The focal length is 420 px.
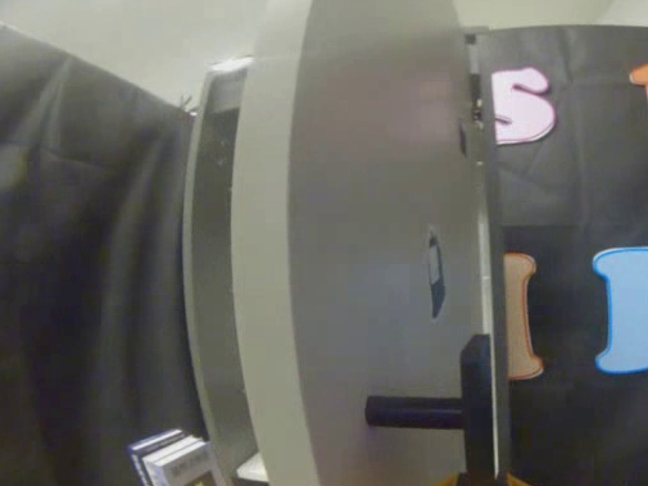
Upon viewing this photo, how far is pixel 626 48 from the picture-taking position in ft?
2.042

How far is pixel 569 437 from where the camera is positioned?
641 millimetres

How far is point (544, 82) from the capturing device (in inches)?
28.18

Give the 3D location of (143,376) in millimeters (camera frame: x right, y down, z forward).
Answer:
(-508, 355, 994)

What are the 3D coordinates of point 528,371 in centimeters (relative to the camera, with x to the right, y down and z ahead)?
(37.8, 27.8, 69.1)

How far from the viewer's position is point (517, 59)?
0.749m

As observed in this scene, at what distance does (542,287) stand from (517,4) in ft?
5.596

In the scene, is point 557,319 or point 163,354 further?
point 163,354

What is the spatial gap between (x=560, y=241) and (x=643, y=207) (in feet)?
0.589

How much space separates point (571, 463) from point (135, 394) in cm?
106.1

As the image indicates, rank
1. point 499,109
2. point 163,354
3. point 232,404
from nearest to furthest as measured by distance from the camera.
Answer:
point 232,404 → point 499,109 → point 163,354

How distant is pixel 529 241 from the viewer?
71.4 cm

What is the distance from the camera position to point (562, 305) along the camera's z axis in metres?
0.671

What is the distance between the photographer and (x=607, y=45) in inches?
25.41

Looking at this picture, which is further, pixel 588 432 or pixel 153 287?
pixel 153 287

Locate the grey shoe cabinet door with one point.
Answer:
(349, 269)

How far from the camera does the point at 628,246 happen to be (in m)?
0.611

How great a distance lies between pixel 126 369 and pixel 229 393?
0.587 metres
